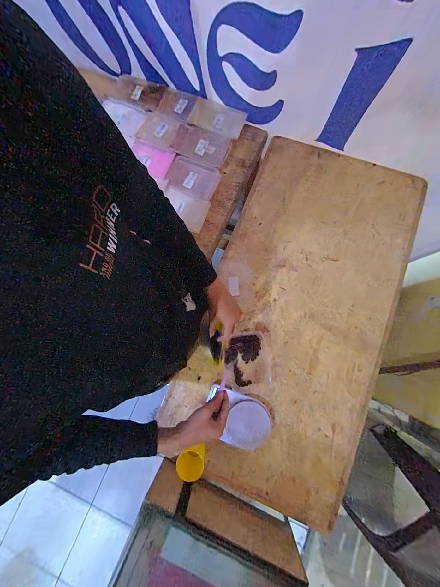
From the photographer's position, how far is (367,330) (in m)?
0.671

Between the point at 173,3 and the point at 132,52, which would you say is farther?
the point at 132,52

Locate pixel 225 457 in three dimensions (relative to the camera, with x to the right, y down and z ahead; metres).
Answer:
(0.016, 0.489, 0.625)

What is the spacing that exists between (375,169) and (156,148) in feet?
2.623

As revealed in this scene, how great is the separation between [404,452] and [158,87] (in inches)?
75.57

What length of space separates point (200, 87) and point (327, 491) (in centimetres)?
135.4

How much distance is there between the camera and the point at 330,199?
0.766 m

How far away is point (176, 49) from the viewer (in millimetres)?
658

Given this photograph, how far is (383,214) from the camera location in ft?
2.422

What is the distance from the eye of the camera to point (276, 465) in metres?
0.610

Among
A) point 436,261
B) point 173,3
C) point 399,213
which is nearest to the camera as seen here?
point 173,3

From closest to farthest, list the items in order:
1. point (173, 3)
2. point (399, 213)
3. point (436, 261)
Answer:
point (173, 3), point (399, 213), point (436, 261)

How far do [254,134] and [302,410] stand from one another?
995 millimetres

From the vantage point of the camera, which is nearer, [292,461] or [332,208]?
[292,461]

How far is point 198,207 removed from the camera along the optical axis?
0.728 metres

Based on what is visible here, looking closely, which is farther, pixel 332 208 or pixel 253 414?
pixel 332 208

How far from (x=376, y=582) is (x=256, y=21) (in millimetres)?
2232

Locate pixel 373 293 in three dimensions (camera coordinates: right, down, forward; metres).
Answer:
(0.508, 0.001, 0.696)

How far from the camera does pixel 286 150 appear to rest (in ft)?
2.604

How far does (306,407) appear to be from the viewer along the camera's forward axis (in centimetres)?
64.0

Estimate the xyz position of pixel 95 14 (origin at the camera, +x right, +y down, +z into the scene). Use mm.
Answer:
(-398, -893, 673)

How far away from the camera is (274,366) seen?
65.7 cm

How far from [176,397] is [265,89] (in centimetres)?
102.3
